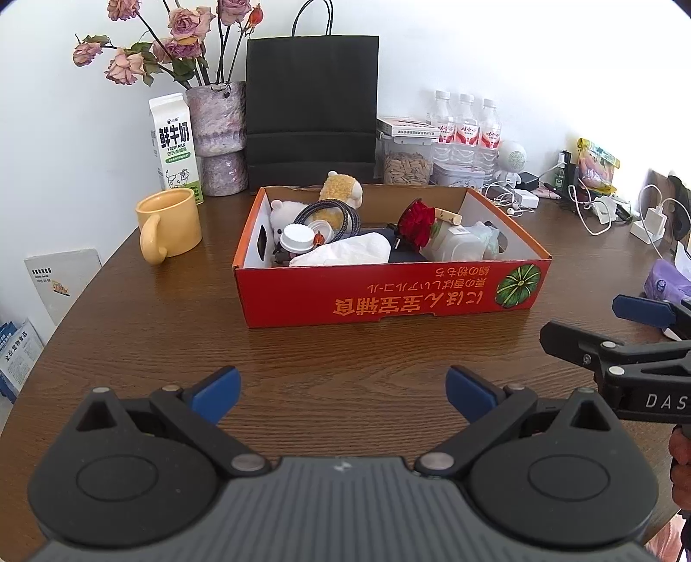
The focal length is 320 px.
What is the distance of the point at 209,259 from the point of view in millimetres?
423

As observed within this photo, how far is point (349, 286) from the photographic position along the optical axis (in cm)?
28.9

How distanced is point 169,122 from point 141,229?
25.9 centimetres

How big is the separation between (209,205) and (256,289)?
1.316 feet

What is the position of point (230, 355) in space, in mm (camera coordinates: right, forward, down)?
(-105, 283, 61)

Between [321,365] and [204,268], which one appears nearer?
[321,365]

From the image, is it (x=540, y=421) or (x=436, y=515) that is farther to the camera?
(x=540, y=421)

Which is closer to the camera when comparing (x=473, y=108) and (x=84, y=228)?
(x=473, y=108)

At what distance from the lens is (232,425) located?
0.223 metres

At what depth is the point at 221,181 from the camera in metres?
0.613

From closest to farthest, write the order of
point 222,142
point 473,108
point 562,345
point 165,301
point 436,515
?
point 436,515 → point 562,345 → point 165,301 → point 222,142 → point 473,108

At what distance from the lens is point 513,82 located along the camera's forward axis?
23.62 inches

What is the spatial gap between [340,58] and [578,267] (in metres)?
0.561

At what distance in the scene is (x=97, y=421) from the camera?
0.223 ft

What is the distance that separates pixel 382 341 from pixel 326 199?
0.664 ft

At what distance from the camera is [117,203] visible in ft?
2.326

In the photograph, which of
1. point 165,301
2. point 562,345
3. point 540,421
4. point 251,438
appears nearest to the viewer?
point 540,421

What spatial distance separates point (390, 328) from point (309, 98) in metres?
0.469

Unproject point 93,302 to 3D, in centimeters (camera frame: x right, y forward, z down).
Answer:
(-33.6, 33.7, 1.8)

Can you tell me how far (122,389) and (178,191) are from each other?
0.331 metres

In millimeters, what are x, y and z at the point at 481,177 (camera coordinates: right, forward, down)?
(296, 622, -240)

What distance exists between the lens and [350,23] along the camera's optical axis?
52.1 centimetres

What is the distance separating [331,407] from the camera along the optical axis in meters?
0.241
